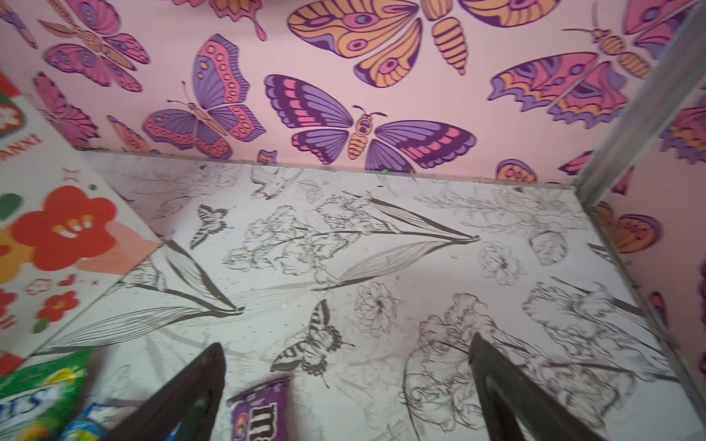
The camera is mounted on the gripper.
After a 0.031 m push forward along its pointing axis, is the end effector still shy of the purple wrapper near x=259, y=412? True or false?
true
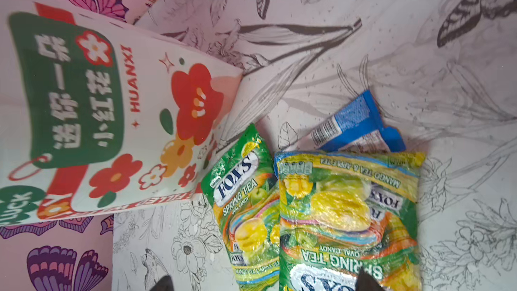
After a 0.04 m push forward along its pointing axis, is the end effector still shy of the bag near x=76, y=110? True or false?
true
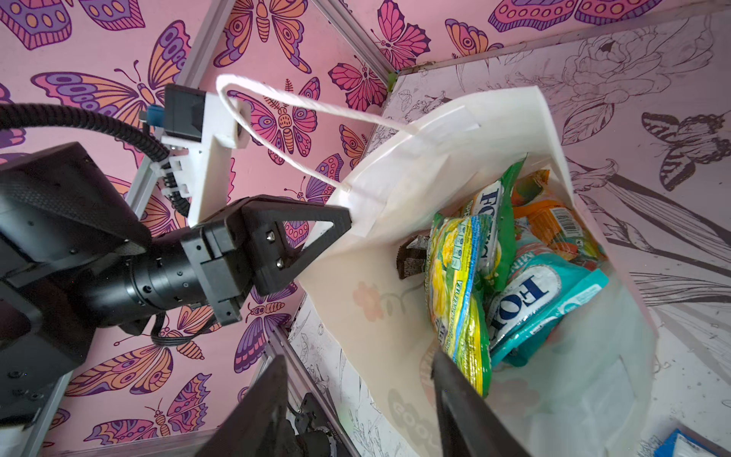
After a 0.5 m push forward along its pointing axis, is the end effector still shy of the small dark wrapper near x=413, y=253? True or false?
false
